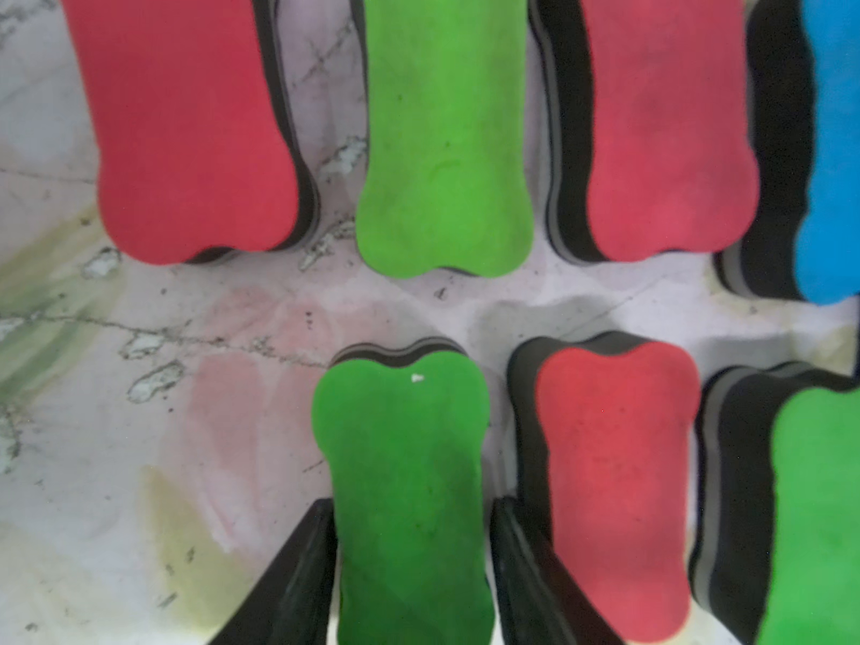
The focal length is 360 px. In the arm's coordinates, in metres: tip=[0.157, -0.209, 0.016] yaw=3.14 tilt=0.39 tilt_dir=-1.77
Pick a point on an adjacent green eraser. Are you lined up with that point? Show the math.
Adjacent green eraser: pixel (444, 211)
Going straight down, the gripper lands at: (414, 519)
Gap right in the image: about 0.005 m
Gap up in the image: about 0.072 m
Image right, in the arm's axes = (cos(yaw), sin(yaw)) = (cos(3.14), sin(3.14)) = (-1.000, 0.002)
Image up, in the arm's axes = (-sin(yaw), cos(yaw)) = (-0.002, -1.000)
Move = gap right * image right + gap up * image up = 0.005 * (-1.000, 0.002) + 0.072 * (-0.002, -1.000) = (-0.005, -0.072) m
New position = tip + move = (0.157, -0.209) + (-0.005, -0.072) = (0.152, -0.281) m
Length of the move = sqrt((-0.005)^2 + (-0.072)^2) = 0.072 m
Lined up (within 0.02 m)? 0.072 >= 0.02, so no
